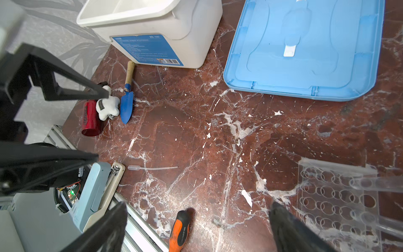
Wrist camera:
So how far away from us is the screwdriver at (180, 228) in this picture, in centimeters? 25.3 cm
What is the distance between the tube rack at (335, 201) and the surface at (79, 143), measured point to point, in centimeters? 67.7 cm
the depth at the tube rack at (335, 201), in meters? 0.206 m
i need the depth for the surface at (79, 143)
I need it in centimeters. 49.4 cm
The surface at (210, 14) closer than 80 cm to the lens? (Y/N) Y
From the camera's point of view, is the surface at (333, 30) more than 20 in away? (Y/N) N
